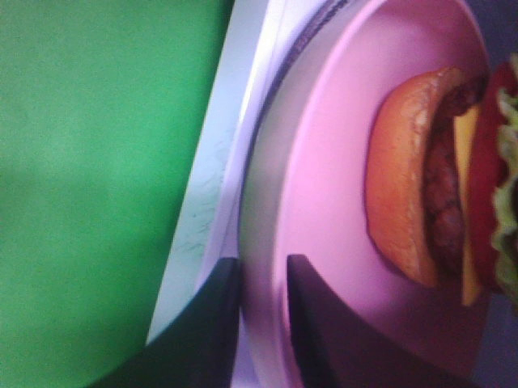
Please find the distance between the burger at pixel (x=437, y=177) and the gripper's fingertips. Reply in plain English.
9.5 centimeters in a straight line.
